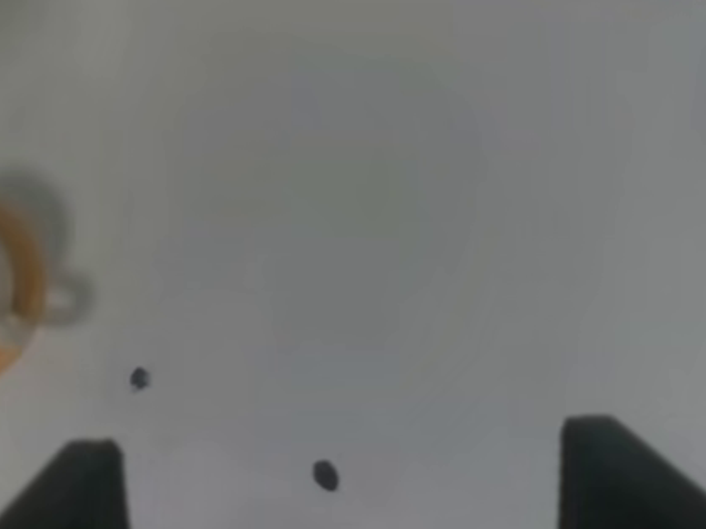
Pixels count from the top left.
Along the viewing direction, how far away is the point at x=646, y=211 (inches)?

Judging by eye, the point at x=646, y=211 is 12.8 in from the camera.

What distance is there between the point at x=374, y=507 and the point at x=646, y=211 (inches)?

The 3D distance between the point at x=374, y=507 and the point at x=646, y=211 comes to 5.0 in.

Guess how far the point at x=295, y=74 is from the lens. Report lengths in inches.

The distance from the camera to the point at x=295, y=74 is 14.3 in.

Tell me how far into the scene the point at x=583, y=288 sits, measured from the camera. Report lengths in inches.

The camera depth at the point at x=583, y=288 is 12.9 in.

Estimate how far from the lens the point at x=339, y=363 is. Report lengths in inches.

The photo places the point at x=339, y=363 at a depth of 13.6 in.

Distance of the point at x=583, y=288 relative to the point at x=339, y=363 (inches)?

The actual distance between the point at x=339, y=363 and the point at x=583, y=288 is close to 3.3 in.

